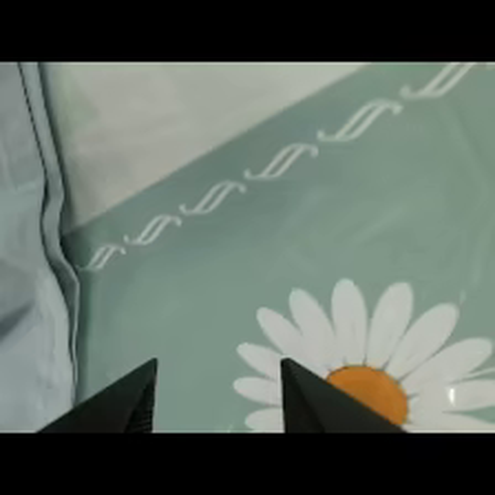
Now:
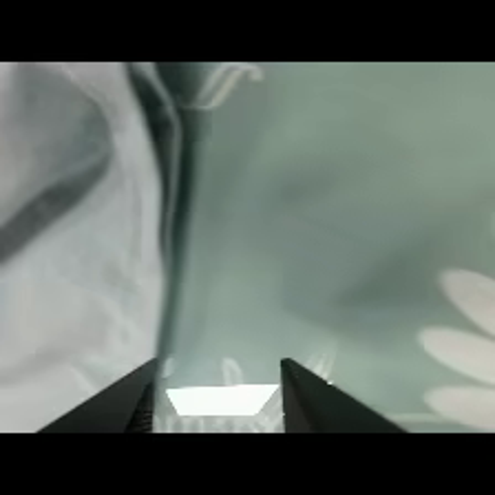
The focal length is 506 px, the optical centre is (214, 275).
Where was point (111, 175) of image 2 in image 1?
[38, 306]
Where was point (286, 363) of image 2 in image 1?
on the gripper
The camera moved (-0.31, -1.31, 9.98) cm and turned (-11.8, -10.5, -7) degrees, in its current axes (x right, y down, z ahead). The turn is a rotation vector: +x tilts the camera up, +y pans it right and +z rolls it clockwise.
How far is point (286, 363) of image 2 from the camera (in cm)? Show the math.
Match in image 1: it moves with the camera, so can't triangulate
Depth by eye ≈ 19.1 cm
